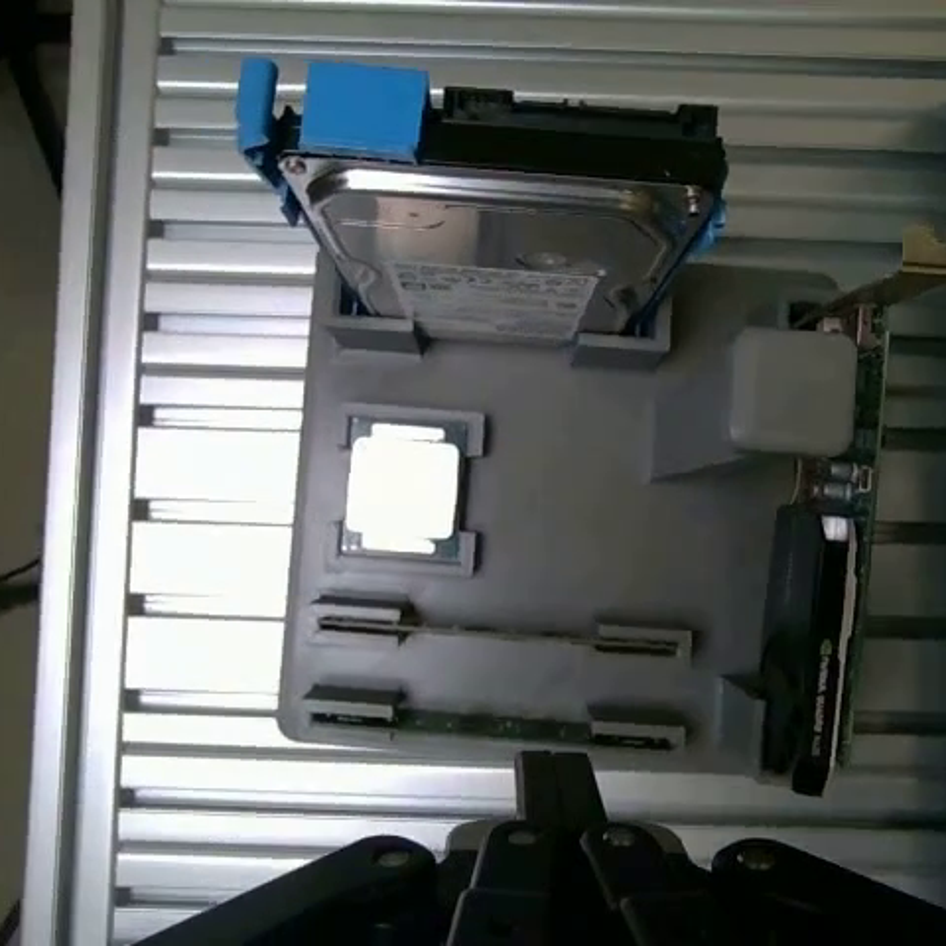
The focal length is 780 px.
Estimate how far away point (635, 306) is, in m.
0.255
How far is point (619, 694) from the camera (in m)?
0.312
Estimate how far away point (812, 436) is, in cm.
17.9
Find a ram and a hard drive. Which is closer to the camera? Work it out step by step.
Ram: at (493, 724), depth ≈ 30.2 cm
Hard drive: at (513, 245), depth ≈ 20.3 cm
Comparison: 20.3 < 30.2
Closer to the camera: hard drive
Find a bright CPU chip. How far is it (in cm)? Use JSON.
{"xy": [399, 491], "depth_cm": 30.3}
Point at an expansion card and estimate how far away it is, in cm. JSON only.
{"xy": [828, 594], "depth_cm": 24.2}
